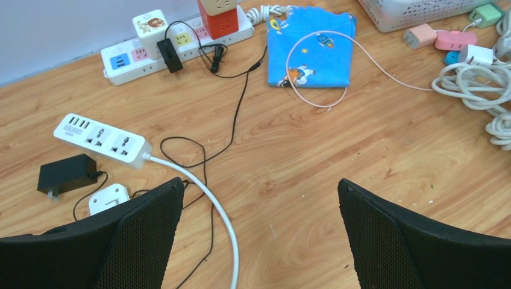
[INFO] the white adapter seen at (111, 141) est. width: 5.0cm.
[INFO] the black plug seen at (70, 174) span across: 4.9cm.
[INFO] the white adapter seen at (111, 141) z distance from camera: 42.1cm.
